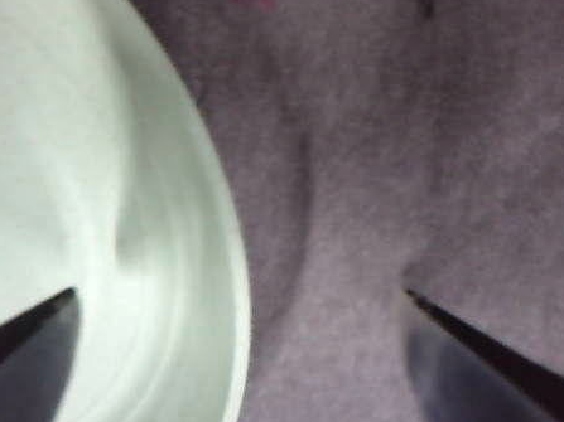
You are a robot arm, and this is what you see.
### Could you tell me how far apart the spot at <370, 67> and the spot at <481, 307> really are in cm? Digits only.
6.6

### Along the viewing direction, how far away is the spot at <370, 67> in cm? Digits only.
12.8

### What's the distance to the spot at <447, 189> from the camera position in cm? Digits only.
13.5

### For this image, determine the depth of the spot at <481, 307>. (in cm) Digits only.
14.5

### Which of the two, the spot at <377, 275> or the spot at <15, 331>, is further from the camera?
spot at <377, 275>

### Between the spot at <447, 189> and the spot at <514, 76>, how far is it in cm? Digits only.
2.8

